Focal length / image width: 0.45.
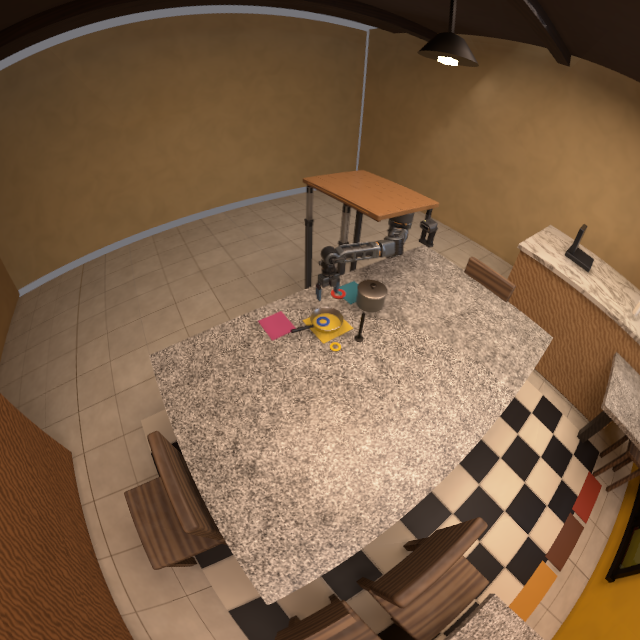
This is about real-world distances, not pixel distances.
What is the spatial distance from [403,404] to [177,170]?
4.63 m

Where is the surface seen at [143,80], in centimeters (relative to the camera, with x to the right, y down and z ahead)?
(-250.3, -339.6, 256.1)

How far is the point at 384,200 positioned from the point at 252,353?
3.793 feet

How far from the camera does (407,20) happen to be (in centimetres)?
220.3

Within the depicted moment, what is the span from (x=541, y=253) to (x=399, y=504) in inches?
91.70

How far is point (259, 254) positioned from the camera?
3522 mm

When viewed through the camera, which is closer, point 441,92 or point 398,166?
point 441,92

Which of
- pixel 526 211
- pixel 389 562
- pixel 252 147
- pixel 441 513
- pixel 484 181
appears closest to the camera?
pixel 389 562

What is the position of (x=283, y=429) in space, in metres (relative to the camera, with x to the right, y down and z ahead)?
(-0.151, 0.454, 1.139)

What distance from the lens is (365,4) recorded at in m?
1.87

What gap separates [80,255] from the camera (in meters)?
3.54

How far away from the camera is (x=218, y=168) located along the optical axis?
4.22 metres

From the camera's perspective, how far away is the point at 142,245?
12.260 ft

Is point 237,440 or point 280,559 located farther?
point 237,440

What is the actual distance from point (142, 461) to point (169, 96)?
459.6 cm

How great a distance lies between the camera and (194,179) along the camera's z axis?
4.10 metres

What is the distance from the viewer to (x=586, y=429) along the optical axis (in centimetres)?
164.9

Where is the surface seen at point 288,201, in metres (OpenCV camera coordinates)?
(-0.559, -2.103, 4.841)

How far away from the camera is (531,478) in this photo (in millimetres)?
1564

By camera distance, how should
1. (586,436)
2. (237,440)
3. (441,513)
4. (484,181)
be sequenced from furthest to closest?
(484,181), (586,436), (441,513), (237,440)

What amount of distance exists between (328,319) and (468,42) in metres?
4.62

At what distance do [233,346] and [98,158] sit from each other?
4.01 metres

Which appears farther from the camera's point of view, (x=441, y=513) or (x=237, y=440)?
(x=441, y=513)
